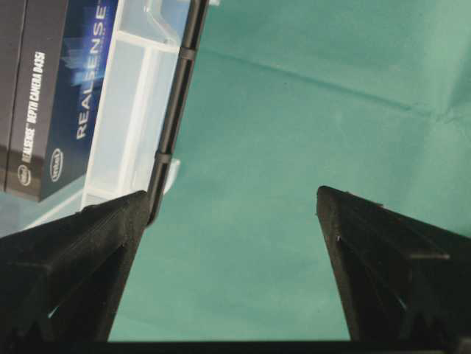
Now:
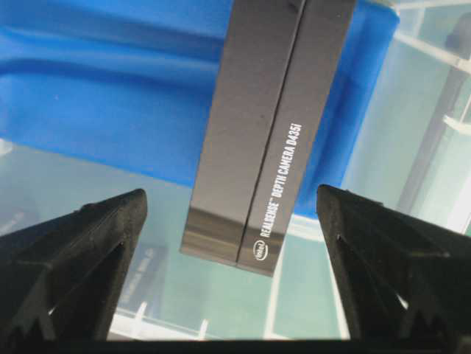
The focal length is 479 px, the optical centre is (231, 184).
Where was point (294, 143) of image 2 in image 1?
[41, 70]
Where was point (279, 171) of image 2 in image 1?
[30, 97]
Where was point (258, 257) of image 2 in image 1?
[23, 182]
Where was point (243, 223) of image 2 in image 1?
[6, 147]
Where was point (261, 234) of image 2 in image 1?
[23, 158]
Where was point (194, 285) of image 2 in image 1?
hidden
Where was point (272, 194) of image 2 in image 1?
[27, 119]
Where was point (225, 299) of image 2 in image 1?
hidden
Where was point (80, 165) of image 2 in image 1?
out of view
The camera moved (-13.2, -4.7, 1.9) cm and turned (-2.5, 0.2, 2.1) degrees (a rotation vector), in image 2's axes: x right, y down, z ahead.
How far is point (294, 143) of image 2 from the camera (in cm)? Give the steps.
In image 1: (41, 70)
Lens distortion: small
Corrected for the turn = (41, 70) rotated by (2.5, -0.2, -2.1) degrees = (32, 55)
Shift in x = 32 - 294 = -262 px
Pixels from centre = 32 - 231 = -199 px
Depth = (focal length * move right - pixels from centre * move ahead) / shift = (479 * (-13.2) - (-199) * 1.9) / (-262) = (-6322.8 - (-378.1)) / (-262) = -5944.7 / (-262) = 22.7 cm
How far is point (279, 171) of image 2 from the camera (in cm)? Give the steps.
In image 1: (30, 97)
Lens distortion: small
Corrected for the turn = (30, 97) rotated by (2.5, -0.2, -2.1) degrees = (23, 83)
Shift in x = 23 - 279 = -256 px
Pixels from centre = 23 - 231 = -208 px
Depth = (focal length * move right - pixels from centre * move ahead) / shift = (479 * (-13.2) - (-208) * 1.9) / (-256) = (-6322.8 - (-395.2)) / (-256) = -5927.6 / (-256) = 23.2 cm
